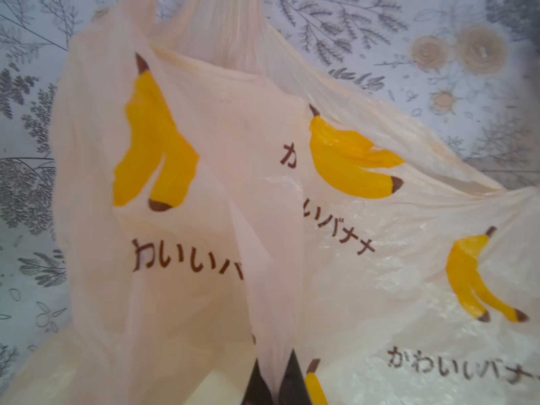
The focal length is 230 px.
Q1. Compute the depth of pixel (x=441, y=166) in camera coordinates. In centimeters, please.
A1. 15.6

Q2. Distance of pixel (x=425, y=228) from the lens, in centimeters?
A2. 13.4

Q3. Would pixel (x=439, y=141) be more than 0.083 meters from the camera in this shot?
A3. Yes

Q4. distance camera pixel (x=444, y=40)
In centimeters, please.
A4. 17.9

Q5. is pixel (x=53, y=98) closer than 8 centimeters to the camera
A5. No

